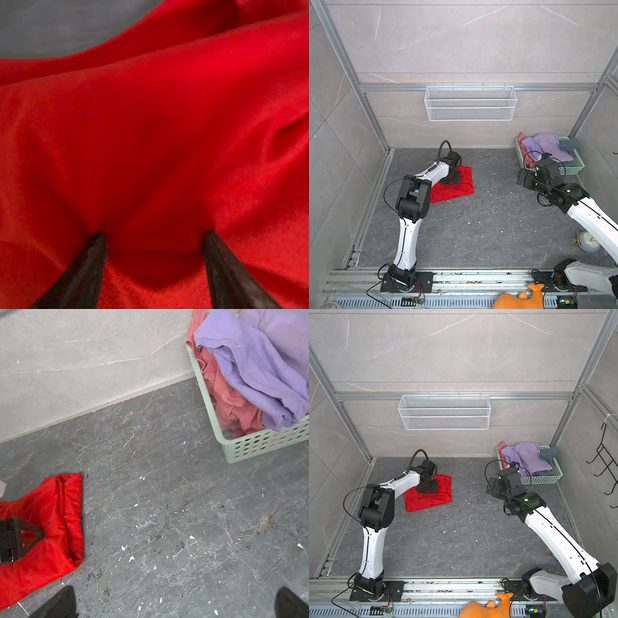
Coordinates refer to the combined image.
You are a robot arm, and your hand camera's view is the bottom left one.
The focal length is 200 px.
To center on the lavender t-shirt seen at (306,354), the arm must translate right.
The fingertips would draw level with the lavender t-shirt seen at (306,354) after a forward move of 29.0 centimetres.
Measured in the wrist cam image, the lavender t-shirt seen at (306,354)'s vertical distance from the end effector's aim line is 11.1 centimetres up.
